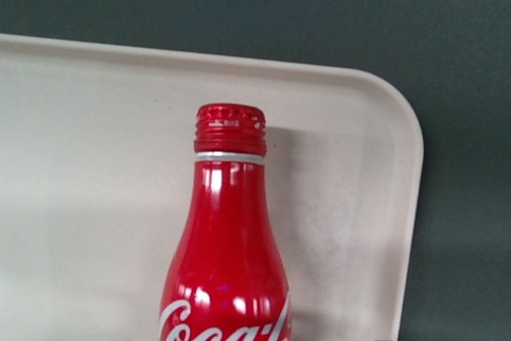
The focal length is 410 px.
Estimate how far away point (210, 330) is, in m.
0.13
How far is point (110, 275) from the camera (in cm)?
19.4
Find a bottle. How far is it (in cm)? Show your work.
Position in the image: (223, 304)
Edge pixels: (165, 283), (286, 283)
Apparent size = 286 − 165 = 121 px
True size ≈ 4.3 cm
Depth = focal length × true size / apparent size = 410 × 4.3 / 121 = 14.6 cm
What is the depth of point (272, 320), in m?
0.14
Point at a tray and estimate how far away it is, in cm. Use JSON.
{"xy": [58, 166], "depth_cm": 19.4}
